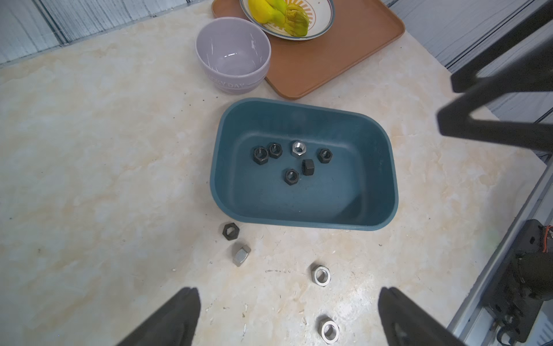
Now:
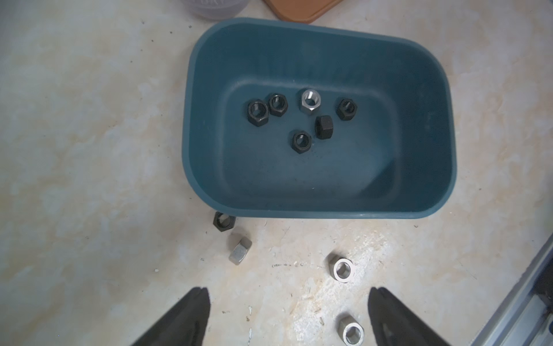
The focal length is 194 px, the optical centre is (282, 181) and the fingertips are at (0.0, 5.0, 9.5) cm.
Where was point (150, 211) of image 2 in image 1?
[174, 223]
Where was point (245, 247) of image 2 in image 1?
[246, 252]
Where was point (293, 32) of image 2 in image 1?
[287, 106]
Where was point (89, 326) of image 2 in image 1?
[114, 313]
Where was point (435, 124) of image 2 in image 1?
[384, 167]
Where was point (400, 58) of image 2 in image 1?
[359, 124]
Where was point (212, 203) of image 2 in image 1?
[227, 212]
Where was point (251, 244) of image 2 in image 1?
[250, 252]
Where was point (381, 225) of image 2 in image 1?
[352, 242]
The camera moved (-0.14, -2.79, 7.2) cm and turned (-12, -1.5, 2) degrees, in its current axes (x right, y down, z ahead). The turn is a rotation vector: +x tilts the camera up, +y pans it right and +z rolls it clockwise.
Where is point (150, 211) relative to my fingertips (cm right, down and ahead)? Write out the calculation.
Same point in image 1: (174, 223)
Lens distortion: small
With the camera's turn undone = (174, 223) rotated by (12, 1.5, -2) degrees = (184, 185)
Disparity in x = 184 - 150 = 34 px
Pixels from centre = 184 - 282 = -98 px
Depth = (focal length * move right - pixels from centre * move ahead) / disparity = (194 * (-0.14) - (-98) * 7.2) / 34 = (-27.16 - (-705.6)) / 34 = 678.44 / 34 = 20.0 cm
Right of the camera ≈ -13.7 cm
Down from the camera ≈ 2.9 cm
Offset = (right, down, depth) - fingertips = (-13.7, 2.9, 20.0) - (0.0, 5.0, 9.5) = (-13.7, -2.1, 10.5) cm
Is that point where the fingertips would close? no
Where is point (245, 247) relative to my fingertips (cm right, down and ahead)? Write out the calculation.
Same point in image 1: (246, 252)
Lens distortion: small
With the camera's turn undone = (246, 252) rotated by (12, 1.5, -2) degrees = (255, 209)
Disparity in y = 209 - 247 = -38 px
Pixels from centre = 209 - 181 = 28 px
Depth = (focal length * move down - pixels from centre * move ahead) / disparity = (194 * (-2.79) - 28 * 7.2) / (-38) = (-541.26 - 201.6) / (-38) = -742.86 / (-38) = 19.5 cm
Right of the camera ≈ -3.7 cm
Down from the camera ≈ 6.2 cm
Offset = (right, down, depth) - fingertips = (-3.7, 6.2, 19.5) - (0.0, 5.0, 9.5) = (-3.7, 1.2, 10.0) cm
Is that point where the fingertips would close? no
